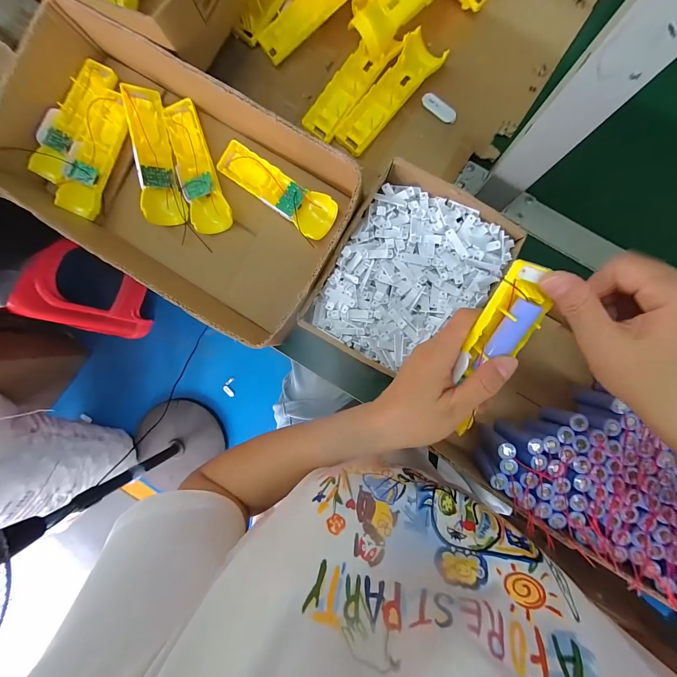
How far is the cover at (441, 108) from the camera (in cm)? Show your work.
Opposite edges: (422, 96), (455, 121)
Physical span ≈ 5.4 cm
Apparent span = √((455 - 422)² + (121 - 96)²) = 41 px
Focal length ≈ 300 px
Depth = focal length × physical span / apparent span = 300 × 5.4 / 41 = 39.5 cm
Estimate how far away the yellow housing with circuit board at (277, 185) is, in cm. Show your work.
Opposite edges: (220, 156), (332, 226)
Physical span ≈ 16.6 cm
Apparent span = √((332 - 220)² + (226 - 156)²) = 132 px
Depth = focal length × physical span / apparent span = 300 × 16.6 / 132 = 37.7 cm
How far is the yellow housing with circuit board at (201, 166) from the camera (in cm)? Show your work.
Opposite edges: (171, 104), (217, 234)
Physical span ≈ 17.9 cm
Apparent span = √((217 - 171)² + (234 - 104)²) = 138 px
Depth = focal length × physical span / apparent span = 300 × 17.9 / 138 = 38.9 cm
